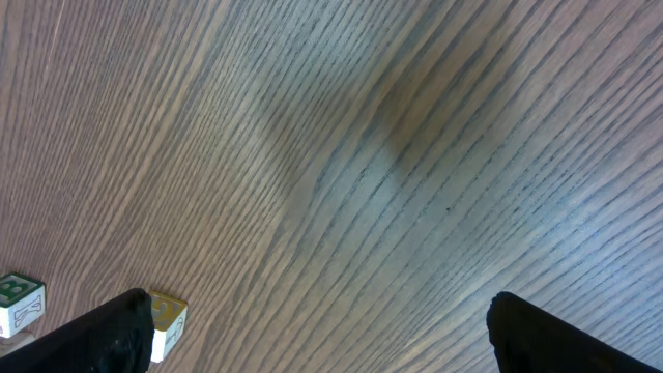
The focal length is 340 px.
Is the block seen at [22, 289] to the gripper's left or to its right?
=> Left.
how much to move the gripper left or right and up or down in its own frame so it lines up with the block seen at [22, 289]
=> 0.238m to the left and 0.109m down.
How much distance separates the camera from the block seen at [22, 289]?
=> ~0.258m.
